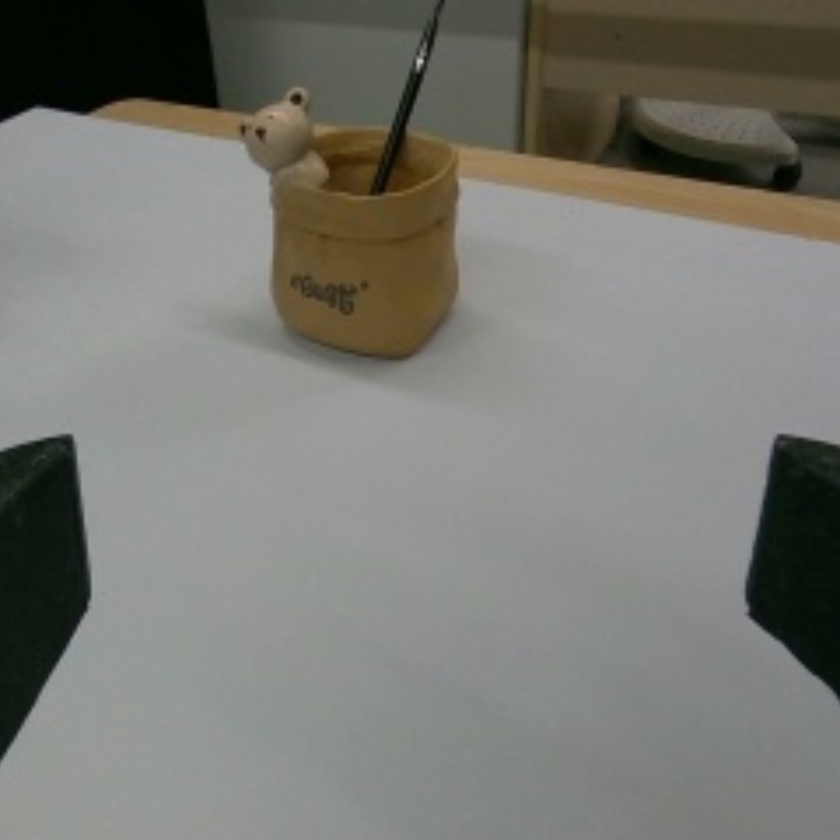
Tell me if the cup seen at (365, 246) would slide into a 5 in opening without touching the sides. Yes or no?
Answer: Yes.
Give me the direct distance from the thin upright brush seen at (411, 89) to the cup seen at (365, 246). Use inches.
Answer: 3.2 in.
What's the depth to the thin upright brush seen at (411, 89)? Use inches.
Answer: 12.7 in.
